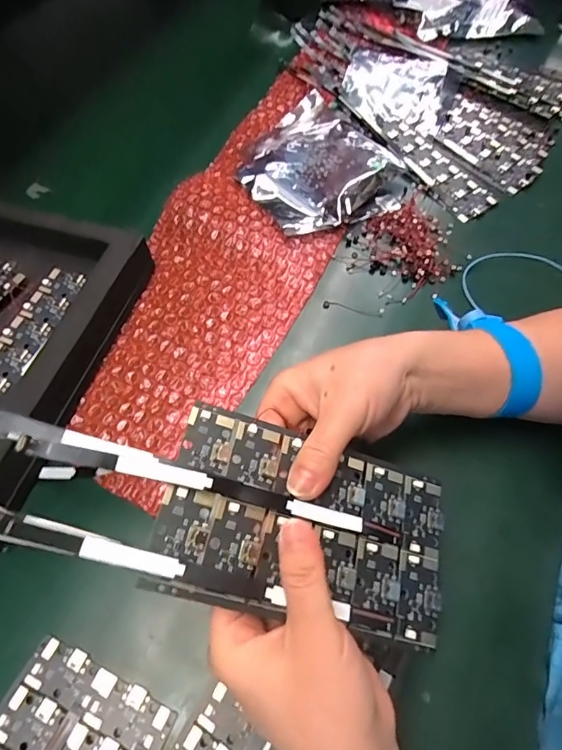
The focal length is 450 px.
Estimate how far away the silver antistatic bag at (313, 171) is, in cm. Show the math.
Endpoints: (297, 104), (397, 209)
Real size ≈ 12.3 cm
Size in the image = √((397 − 297)² + (209 − 104)²) = 145 px
Depth = focal length × real size / size in the image = 450 × 12.3 / 145 = 38.2 cm
